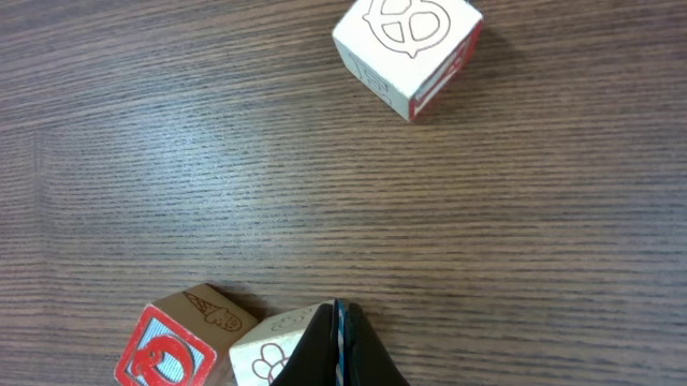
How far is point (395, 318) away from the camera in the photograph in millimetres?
124

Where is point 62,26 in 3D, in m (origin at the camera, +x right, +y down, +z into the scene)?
(-0.129, -0.077, 0.161)

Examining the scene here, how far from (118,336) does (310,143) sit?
11.9 centimetres

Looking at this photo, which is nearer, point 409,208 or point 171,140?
point 409,208

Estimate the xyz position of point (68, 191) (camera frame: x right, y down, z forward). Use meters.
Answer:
(-0.125, 0.000, 0.158)

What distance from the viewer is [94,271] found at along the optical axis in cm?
15.4

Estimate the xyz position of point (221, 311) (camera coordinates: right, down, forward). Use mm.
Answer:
(-43, 44, 127)

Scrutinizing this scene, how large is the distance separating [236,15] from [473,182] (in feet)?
0.374

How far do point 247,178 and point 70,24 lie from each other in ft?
0.382

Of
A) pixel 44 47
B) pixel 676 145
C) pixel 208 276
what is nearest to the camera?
pixel 676 145

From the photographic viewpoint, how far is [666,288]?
0.107m

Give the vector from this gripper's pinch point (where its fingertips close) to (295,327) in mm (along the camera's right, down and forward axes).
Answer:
(-13, 6, 10)

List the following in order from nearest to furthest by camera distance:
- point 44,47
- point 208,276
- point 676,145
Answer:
point 676,145 < point 208,276 < point 44,47

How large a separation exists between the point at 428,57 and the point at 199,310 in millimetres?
110

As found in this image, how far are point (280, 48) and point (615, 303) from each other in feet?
0.481

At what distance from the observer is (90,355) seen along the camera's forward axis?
15.3 cm

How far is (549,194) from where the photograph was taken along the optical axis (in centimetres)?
11.5

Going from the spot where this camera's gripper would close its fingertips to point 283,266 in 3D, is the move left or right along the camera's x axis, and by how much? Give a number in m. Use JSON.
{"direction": "left", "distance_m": 0.021}

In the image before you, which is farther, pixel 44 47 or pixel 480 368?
pixel 44 47

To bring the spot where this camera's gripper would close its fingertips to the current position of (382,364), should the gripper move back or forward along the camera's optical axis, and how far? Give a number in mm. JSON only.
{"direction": "back", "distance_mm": 33}

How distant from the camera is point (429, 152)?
0.405 feet

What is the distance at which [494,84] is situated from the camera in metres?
0.119

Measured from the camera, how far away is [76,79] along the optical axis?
158 millimetres

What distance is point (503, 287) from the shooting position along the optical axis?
0.117 meters

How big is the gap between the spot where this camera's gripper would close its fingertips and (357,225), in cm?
4.1

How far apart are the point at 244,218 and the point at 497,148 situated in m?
0.097
